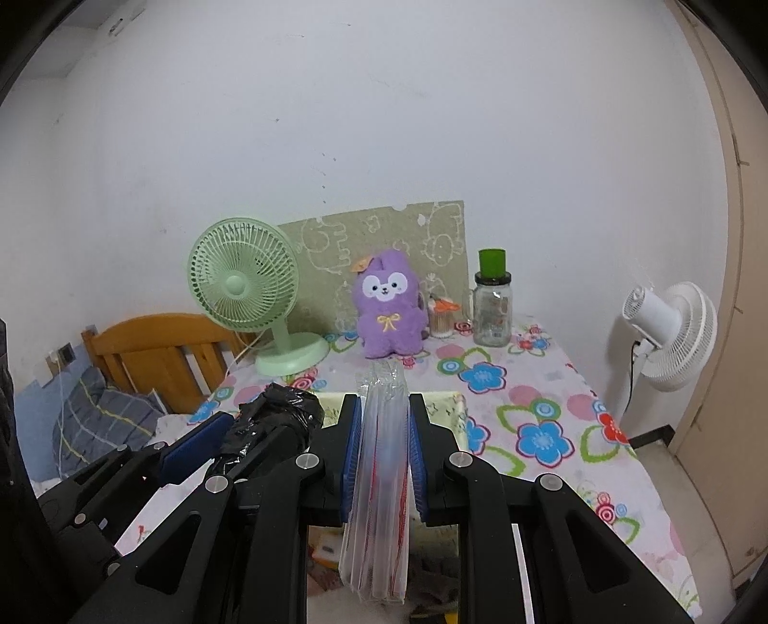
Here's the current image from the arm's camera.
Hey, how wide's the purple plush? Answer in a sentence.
For the purple plush, the width is 4.8 inches.

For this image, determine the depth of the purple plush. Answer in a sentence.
The estimated depth of the purple plush from the camera is 22.7 inches.

